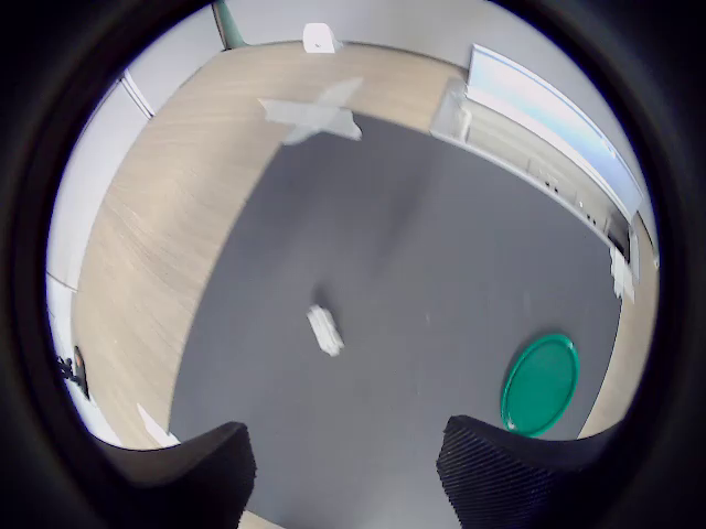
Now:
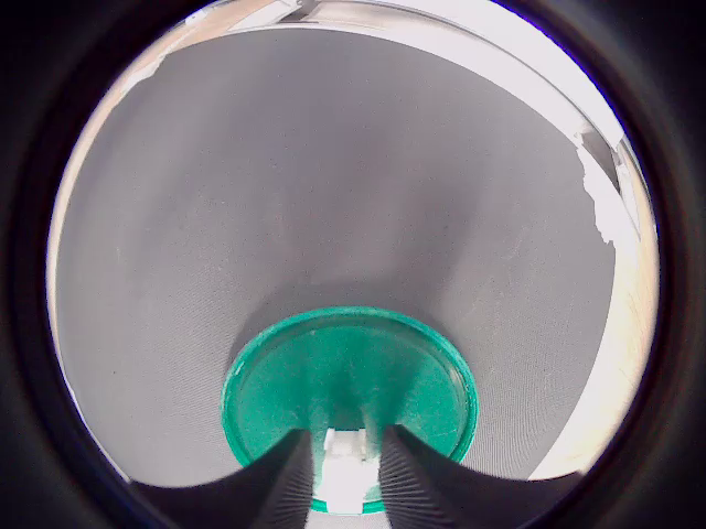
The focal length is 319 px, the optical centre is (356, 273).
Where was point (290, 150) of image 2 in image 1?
[528, 271]
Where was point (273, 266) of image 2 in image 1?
[527, 322]
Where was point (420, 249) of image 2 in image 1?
[565, 312]
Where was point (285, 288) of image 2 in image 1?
[531, 330]
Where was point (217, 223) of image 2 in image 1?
[505, 304]
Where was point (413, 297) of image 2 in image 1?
[563, 329]
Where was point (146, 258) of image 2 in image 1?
[461, 322]
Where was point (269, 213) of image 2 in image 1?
[525, 301]
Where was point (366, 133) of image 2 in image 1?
[550, 264]
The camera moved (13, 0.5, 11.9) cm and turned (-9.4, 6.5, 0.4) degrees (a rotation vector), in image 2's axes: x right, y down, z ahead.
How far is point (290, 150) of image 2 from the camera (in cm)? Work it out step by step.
In image 1: (528, 271)
Lens distortion: too large to triangulate
Estimated depth ≈ 9.5 cm
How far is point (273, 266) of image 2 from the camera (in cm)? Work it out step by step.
In image 1: (527, 322)
Lens distortion: too large to triangulate
Estimated depth ≈ 9.2 cm
